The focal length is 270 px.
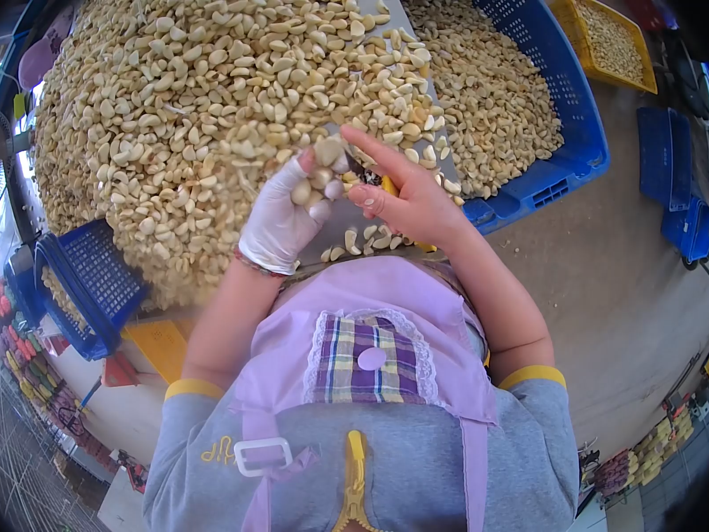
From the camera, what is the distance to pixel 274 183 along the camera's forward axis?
242 millimetres

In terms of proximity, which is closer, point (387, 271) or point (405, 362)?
point (405, 362)

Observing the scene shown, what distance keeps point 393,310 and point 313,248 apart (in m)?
0.23

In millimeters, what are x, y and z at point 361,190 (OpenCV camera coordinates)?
(6, -64, 225)

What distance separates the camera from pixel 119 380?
1806 millimetres

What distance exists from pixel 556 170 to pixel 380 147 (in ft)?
1.44

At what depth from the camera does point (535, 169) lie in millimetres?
471

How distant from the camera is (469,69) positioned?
16.04 inches

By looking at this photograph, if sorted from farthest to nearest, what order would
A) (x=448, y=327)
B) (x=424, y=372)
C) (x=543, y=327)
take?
(x=543, y=327) > (x=448, y=327) > (x=424, y=372)

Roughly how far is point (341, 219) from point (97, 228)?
0.46m

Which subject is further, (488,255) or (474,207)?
(474,207)

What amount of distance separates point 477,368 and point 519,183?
0.44 m

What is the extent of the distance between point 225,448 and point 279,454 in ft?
0.15

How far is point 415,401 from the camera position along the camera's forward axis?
5.86 inches

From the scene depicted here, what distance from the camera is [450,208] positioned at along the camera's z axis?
23.9 centimetres

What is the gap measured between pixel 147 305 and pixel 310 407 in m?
0.51

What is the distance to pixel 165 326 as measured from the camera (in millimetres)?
1054

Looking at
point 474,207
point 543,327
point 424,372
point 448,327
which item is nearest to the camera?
point 424,372

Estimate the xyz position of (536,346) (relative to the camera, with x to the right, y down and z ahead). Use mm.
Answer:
(227, 98, 272)

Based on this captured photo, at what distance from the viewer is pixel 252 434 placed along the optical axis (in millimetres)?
157

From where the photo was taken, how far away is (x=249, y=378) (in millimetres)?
192

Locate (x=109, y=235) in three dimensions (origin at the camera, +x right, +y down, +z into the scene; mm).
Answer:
(-437, -57, 338)
